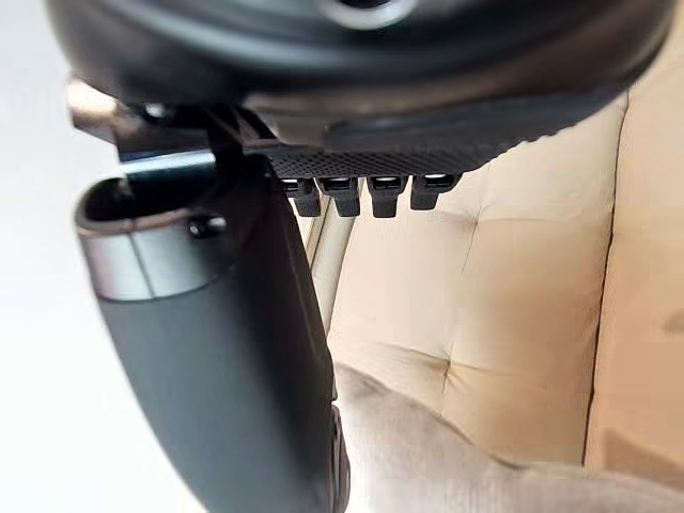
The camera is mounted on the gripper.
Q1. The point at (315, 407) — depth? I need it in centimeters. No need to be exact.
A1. around 7 centimeters

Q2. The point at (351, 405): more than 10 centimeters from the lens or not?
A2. yes

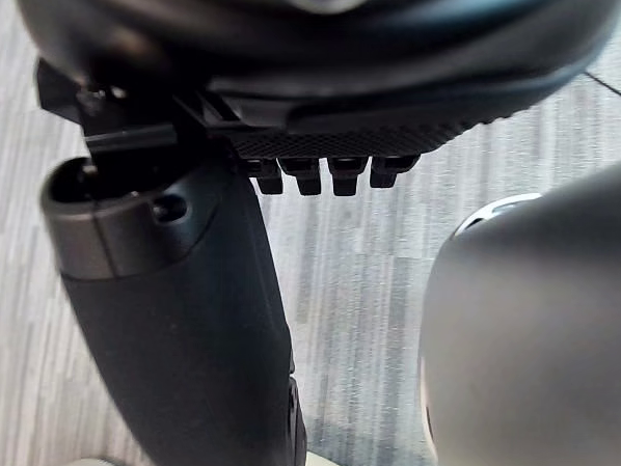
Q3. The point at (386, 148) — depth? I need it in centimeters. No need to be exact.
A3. around 6 centimeters

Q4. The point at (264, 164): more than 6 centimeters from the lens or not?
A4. yes

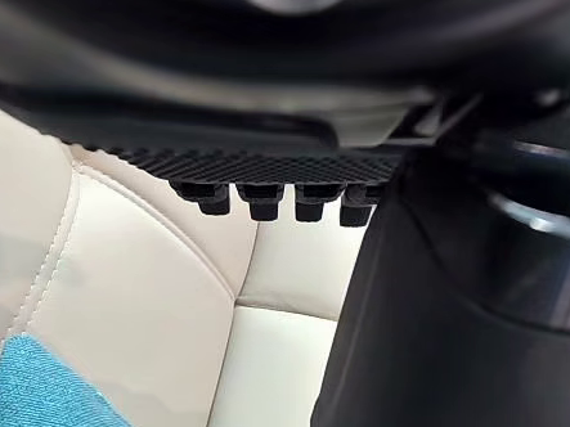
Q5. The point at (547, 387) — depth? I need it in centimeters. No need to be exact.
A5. around 5 centimeters

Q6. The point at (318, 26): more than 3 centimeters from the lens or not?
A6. yes

